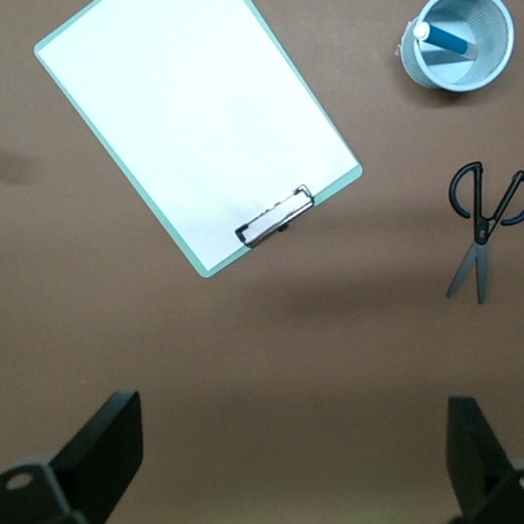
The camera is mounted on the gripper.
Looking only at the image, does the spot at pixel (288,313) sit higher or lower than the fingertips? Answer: In the image, the spot at pixel (288,313) appears higher than the fingertips.
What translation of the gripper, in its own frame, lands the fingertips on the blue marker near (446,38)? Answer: Using the gripper's own axes, the move from the fingertips to the blue marker near (446,38) is 11.9 cm right, 18.9 cm up and 34.2 cm forward.
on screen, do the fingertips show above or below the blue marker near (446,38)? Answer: In the 2D image, the fingertips are below the blue marker near (446,38).
